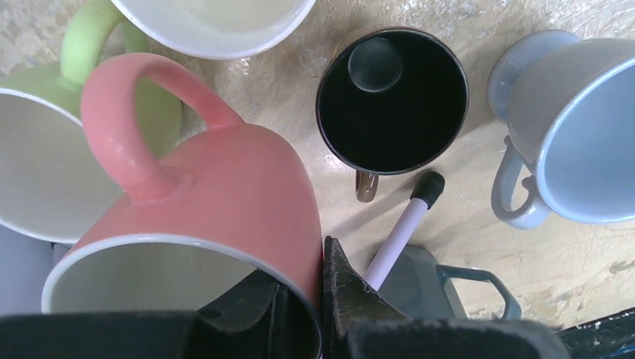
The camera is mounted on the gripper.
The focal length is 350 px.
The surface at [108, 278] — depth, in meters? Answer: Depth: 0.122m.
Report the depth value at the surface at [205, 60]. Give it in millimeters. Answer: 231mm or so.
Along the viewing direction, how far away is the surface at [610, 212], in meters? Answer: About 0.169m from the camera.
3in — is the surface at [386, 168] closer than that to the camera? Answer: Nope.
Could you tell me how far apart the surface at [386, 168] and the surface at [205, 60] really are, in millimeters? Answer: Around 142mm, point to point.
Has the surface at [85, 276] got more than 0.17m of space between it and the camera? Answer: Nope.
